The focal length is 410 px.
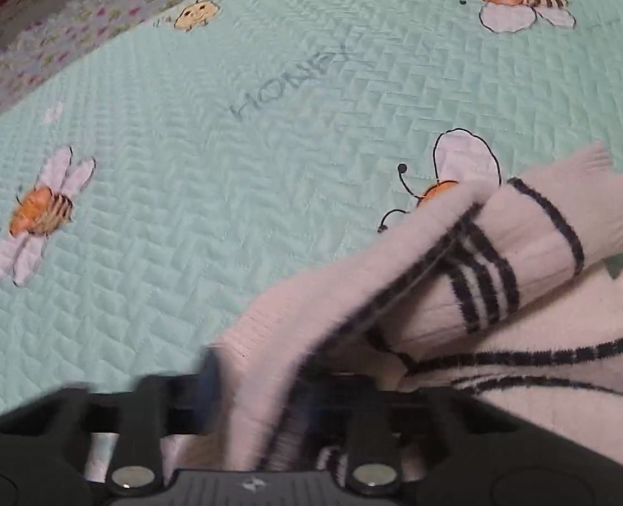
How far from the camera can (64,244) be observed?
0.976 ft

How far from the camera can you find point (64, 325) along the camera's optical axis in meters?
0.248

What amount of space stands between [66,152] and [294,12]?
0.305m

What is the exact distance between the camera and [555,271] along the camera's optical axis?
0.443ft

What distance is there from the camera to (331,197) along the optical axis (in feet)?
0.831

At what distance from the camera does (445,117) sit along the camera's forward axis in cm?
26.8

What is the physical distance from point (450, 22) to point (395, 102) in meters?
0.141

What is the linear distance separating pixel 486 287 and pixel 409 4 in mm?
366

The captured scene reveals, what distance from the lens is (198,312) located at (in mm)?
230

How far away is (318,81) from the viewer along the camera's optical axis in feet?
1.071

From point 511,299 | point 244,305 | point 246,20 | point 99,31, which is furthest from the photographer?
point 99,31

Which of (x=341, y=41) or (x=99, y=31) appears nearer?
(x=341, y=41)

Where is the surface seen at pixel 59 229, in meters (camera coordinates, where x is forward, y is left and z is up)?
(0.309, 0.218, 0.021)

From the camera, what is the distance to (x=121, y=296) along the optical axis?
250 mm

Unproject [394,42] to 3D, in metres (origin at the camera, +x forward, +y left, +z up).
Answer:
(0.335, -0.081, 0.190)

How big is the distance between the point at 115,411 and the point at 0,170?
523 millimetres

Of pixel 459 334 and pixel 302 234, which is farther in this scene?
pixel 302 234

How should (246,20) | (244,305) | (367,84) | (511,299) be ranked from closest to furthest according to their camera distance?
1. (511,299)
2. (244,305)
3. (367,84)
4. (246,20)

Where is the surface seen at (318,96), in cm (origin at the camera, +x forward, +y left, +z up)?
(31.4, -0.8, 12.5)

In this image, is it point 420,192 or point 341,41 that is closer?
point 420,192

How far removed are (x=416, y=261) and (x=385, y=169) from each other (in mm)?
137

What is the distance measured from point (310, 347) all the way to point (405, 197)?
15.0cm

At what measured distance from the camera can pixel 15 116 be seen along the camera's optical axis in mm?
521
